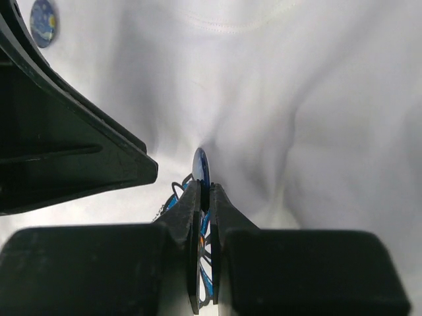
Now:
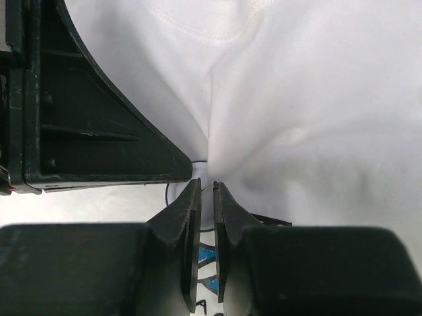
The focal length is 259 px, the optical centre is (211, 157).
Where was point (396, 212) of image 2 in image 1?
hidden
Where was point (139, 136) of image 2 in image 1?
moved
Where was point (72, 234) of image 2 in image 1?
on the gripper
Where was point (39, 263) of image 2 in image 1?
on the gripper
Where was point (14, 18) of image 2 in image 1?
out of view
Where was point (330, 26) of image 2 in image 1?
[310, 48]
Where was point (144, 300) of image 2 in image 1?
on the gripper
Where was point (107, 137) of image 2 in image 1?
moved
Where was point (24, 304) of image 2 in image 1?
on the gripper
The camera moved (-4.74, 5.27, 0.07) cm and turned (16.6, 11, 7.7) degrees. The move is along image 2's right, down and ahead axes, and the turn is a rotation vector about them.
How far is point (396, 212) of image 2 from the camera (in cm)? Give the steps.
In image 1: hidden, so can't triangulate
Depth ≈ 10.8 cm
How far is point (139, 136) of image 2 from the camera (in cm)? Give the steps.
In image 1: it moved, so can't triangulate
Depth ≈ 13.9 cm
